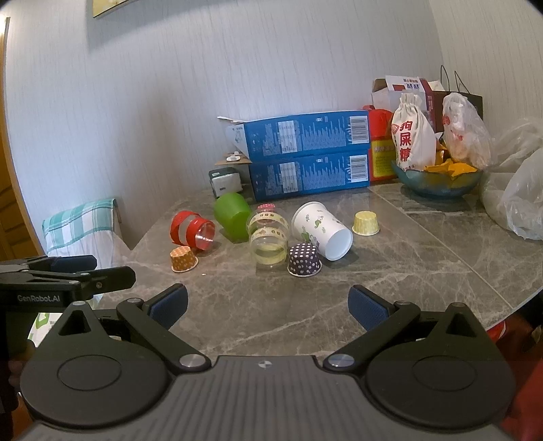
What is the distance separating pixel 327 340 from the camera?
0.752 ft

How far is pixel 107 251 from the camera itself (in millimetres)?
775

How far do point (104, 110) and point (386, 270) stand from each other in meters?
0.99

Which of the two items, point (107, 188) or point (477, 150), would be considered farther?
point (107, 188)

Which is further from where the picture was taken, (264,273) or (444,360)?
(264,273)

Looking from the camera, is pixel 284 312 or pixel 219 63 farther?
pixel 219 63

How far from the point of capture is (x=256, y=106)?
0.77 m

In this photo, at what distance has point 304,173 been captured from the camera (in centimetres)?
60.6

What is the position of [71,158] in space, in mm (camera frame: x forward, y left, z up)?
(769, 795, 271)

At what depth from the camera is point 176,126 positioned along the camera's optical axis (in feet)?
2.53

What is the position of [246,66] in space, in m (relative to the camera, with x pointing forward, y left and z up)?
(0.706, 0.070, 0.517)

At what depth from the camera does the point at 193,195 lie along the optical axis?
82.2 cm

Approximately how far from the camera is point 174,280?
14.75 inches

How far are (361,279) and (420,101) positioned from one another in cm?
45.7

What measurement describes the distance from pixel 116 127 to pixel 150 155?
18.0cm

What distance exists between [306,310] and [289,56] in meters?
0.78

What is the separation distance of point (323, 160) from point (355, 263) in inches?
12.98

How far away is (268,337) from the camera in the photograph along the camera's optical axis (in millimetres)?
248

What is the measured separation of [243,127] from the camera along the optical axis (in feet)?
1.80

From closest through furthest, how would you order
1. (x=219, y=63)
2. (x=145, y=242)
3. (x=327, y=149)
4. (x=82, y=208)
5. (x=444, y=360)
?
(x=444, y=360) < (x=145, y=242) < (x=327, y=149) < (x=219, y=63) < (x=82, y=208)

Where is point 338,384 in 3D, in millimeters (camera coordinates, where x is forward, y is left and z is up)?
(47, -16, -35)

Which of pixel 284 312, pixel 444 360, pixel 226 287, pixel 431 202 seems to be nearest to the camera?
pixel 444 360

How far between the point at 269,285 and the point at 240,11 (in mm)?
852
